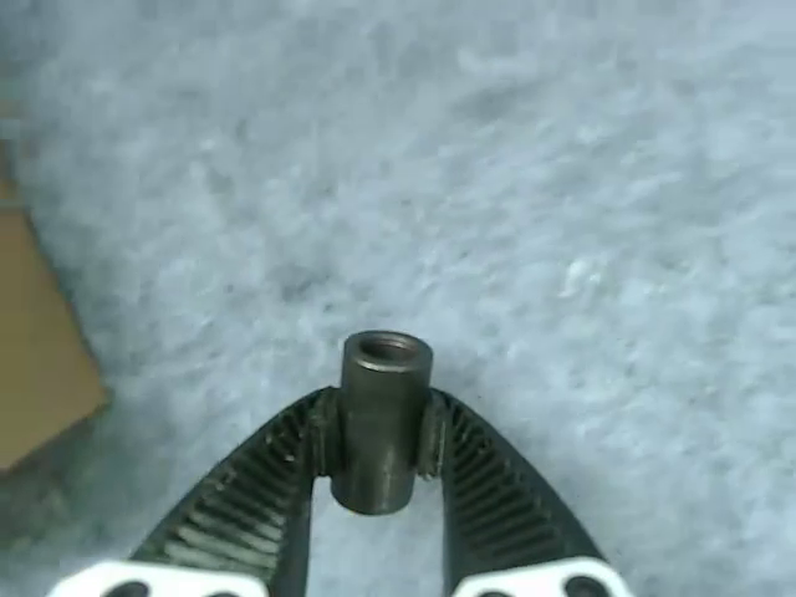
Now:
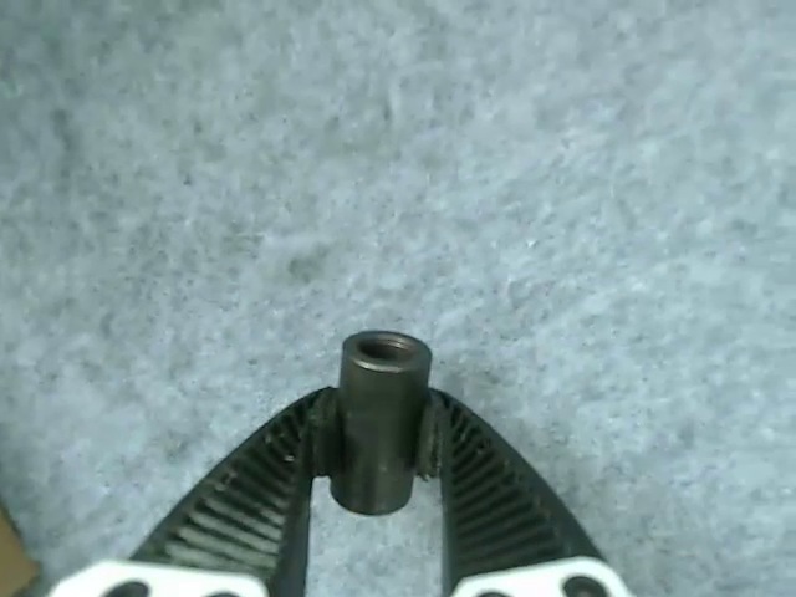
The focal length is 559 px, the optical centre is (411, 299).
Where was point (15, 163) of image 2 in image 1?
out of view
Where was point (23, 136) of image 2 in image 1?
out of view
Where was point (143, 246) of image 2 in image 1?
[299, 47]
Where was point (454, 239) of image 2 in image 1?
[663, 101]
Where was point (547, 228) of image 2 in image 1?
[769, 108]
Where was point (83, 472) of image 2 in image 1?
[182, 297]
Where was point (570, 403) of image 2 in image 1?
[740, 303]
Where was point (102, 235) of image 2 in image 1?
[251, 25]
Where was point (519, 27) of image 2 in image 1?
out of view
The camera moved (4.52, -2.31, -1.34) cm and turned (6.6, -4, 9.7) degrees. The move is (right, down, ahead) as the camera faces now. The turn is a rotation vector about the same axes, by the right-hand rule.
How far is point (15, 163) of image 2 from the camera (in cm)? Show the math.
Match in image 1: out of view, so can't triangulate
Depth ≈ 14.7 cm
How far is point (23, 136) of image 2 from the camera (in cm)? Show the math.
Match in image 1: out of view, so can't triangulate
Depth ≈ 14.5 cm
